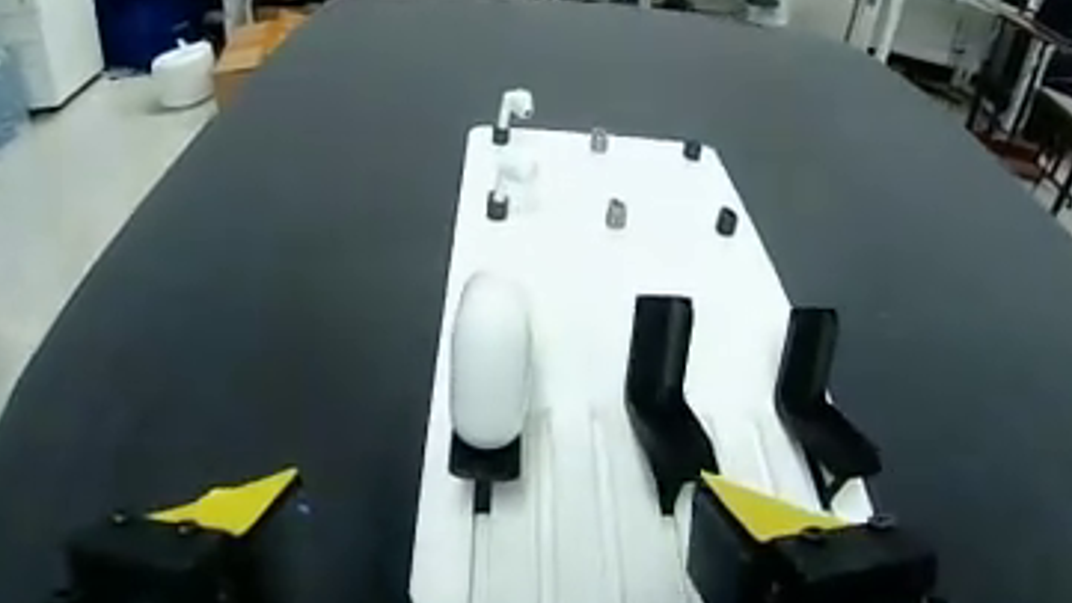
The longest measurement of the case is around 52 mm.
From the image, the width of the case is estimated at 22 mm.
